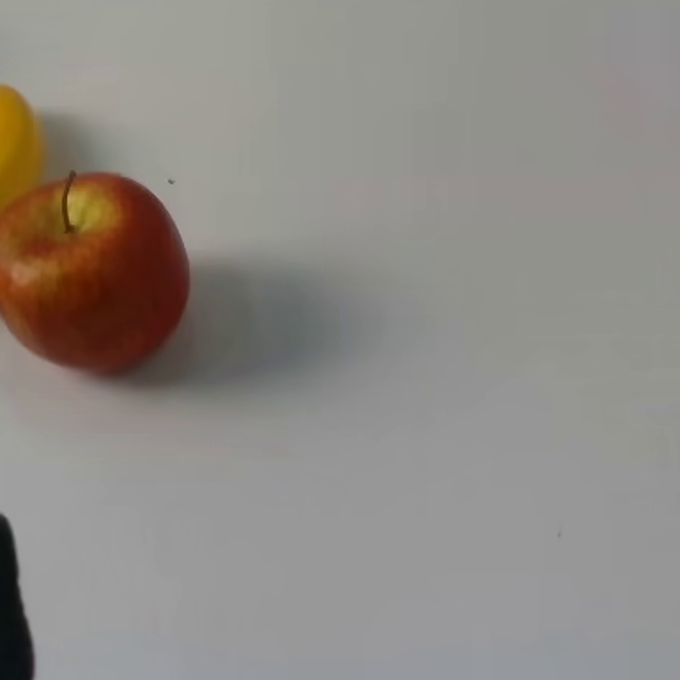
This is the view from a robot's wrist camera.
- grip width for the apple: 7.7 cm
- depth reading for the apple: 41.8 cm
